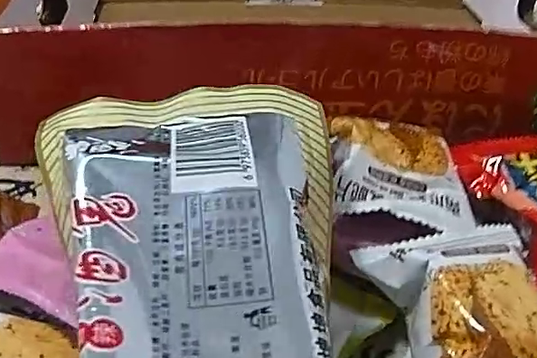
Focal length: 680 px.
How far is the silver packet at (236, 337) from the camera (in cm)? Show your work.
Real size ≈ 5.0 cm
Edge pixels: (80, 356), (327, 327)
Apparent size = √((327 − 80)² + (356 − 327)²) = 249 px
Distance from the camera = focal length × real size ÷ apparent size = 680 × 5.0 ÷ 249 = 13.7 cm
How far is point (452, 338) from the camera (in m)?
0.179
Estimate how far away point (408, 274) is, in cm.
20.1
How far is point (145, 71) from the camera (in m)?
0.282
